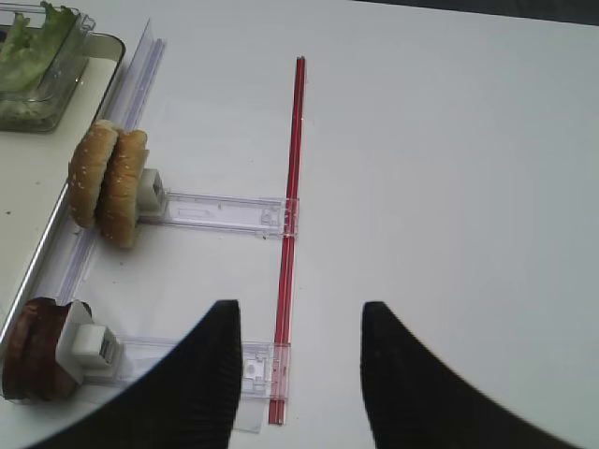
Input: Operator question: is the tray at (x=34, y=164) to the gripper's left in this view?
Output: Yep.
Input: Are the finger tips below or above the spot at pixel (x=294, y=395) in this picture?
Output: Above.
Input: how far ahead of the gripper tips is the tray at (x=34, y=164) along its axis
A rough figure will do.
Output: 0.30 m.
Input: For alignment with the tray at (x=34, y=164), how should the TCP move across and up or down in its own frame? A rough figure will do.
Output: Left by 0.24 m and down by 0.04 m.
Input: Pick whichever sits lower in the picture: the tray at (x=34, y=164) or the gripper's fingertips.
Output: The gripper's fingertips.
